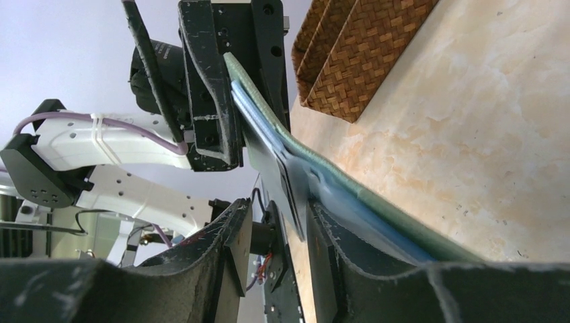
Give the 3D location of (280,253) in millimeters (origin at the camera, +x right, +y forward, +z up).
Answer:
(-8, 519, -160)

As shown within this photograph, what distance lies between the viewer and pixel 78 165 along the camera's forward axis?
364mm

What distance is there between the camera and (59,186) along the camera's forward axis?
14.70 inches

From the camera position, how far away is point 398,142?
0.299 m

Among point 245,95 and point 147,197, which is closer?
point 245,95

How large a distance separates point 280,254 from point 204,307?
18.90 inches

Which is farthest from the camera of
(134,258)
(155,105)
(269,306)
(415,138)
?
(134,258)

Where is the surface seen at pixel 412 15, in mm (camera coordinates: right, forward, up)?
(132, 298, 154)

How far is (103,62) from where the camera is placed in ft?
2.146

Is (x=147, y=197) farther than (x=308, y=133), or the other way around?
(x=308, y=133)

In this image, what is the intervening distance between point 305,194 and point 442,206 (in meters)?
0.152

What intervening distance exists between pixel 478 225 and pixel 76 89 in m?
0.815

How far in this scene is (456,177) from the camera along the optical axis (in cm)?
22.3

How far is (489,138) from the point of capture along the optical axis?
205mm

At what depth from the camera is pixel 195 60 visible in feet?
0.562

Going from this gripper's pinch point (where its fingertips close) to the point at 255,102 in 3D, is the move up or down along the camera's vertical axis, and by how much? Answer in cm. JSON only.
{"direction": "up", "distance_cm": 5.1}

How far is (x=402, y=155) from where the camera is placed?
11.44 inches

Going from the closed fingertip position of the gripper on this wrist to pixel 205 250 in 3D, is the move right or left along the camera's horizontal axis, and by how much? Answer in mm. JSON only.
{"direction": "left", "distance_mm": 18}

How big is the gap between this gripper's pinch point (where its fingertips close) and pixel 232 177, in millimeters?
730

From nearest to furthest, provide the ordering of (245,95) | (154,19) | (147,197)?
(245,95) → (147,197) → (154,19)

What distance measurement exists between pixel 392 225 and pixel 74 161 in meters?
0.397

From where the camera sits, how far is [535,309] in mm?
30

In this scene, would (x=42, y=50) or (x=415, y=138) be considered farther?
(x=42, y=50)

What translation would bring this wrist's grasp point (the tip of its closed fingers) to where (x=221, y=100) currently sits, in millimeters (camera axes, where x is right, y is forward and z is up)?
(-31, 10, 55)

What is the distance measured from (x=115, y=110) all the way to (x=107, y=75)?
85 mm

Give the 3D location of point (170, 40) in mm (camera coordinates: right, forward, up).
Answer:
(-257, 647, 275)

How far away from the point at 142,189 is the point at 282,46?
1.202 ft
